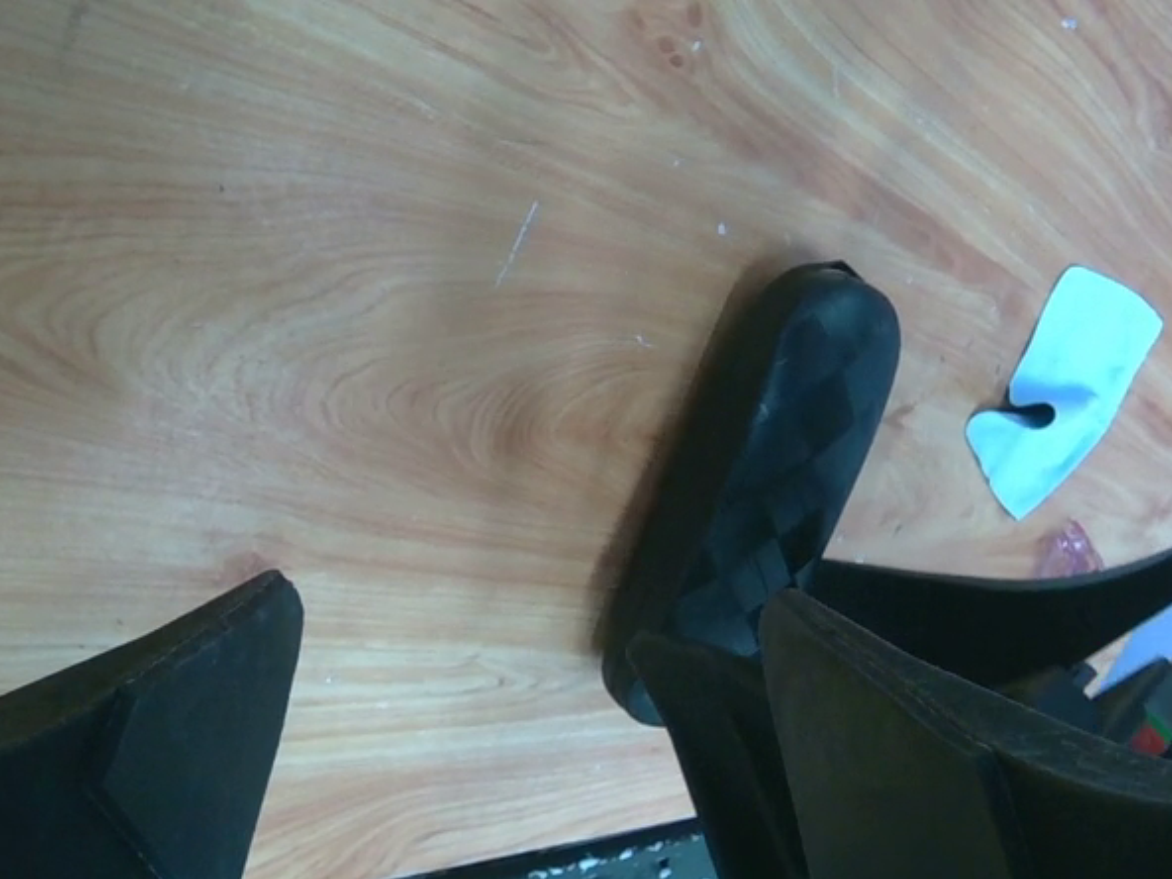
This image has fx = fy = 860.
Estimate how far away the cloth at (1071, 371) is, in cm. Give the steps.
Actual size: about 11.7 cm
Opposite edges: (995, 493), (1125, 287)
Size in the image = sqrt((1125 - 995)^2 + (493 - 287)^2) = 244 px
Distance from the camera = focal length * actual size / size in the image = 860 * 11.7 / 244 = 41.2 cm
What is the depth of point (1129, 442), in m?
0.510
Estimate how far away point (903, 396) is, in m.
0.344
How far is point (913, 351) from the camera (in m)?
0.333
